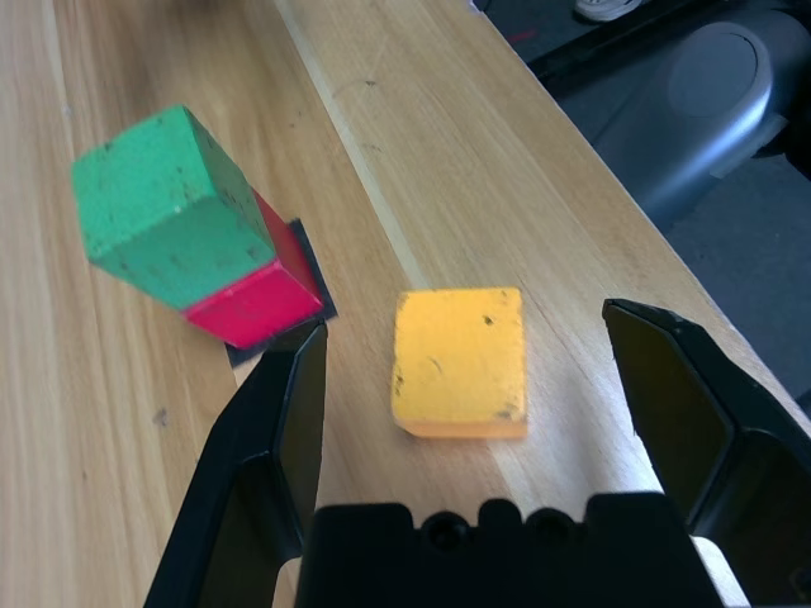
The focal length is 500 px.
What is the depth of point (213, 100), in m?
0.265
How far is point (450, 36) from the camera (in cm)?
24.3
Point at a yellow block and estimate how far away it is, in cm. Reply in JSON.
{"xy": [460, 360], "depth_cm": 14.4}
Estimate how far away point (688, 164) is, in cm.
35.4
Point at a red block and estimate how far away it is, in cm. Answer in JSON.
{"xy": [269, 300], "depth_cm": 18.3}
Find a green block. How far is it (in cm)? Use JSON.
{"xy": [170, 215], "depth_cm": 13.5}
